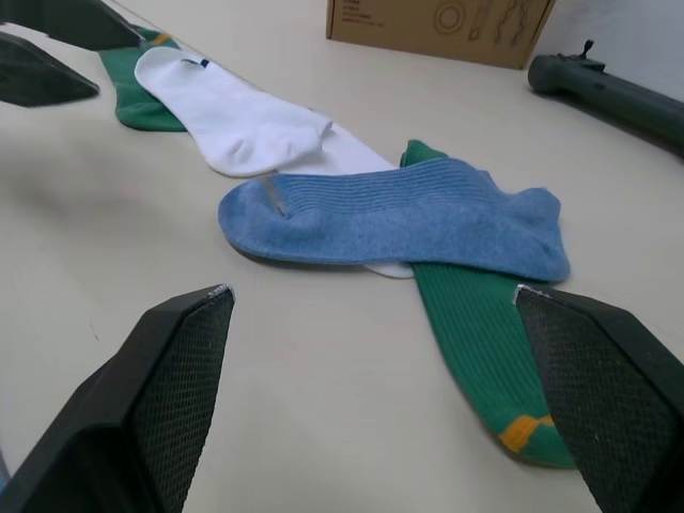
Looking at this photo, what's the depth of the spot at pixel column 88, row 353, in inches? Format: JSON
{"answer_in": 6.6}
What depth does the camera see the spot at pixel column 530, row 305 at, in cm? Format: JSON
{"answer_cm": 9.6}
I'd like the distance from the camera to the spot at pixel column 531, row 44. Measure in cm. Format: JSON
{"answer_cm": 51.7}
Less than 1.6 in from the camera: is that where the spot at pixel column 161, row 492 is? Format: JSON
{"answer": false}
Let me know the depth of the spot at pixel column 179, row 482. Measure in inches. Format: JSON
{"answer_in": 2.7}
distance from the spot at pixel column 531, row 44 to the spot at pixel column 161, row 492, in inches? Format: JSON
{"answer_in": 23.8}
